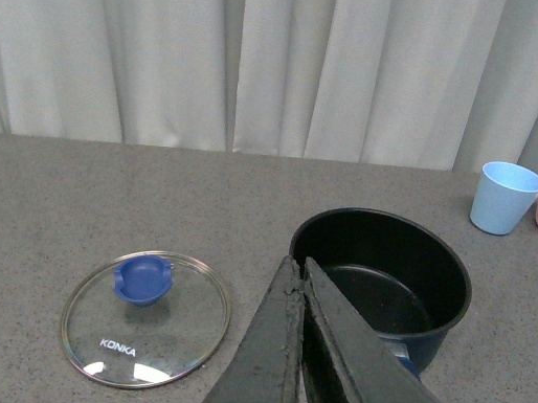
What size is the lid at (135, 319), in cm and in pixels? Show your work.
Real size: about 16.4 cm
Edge pixels: (61, 319), (228, 319)
Apparent size = 228 - 61 = 167 px
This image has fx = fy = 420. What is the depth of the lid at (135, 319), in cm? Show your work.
Depth = focal length * real size / apparent size = 420 * 16.4 / 167 = 41.2 cm
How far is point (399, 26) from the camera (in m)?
0.61
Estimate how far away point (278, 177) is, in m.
0.68
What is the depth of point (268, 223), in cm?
57.2
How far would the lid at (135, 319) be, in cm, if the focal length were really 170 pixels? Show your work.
Depth = focal length * real size / apparent size = 170 * 16.4 / 167 = 16.7 cm
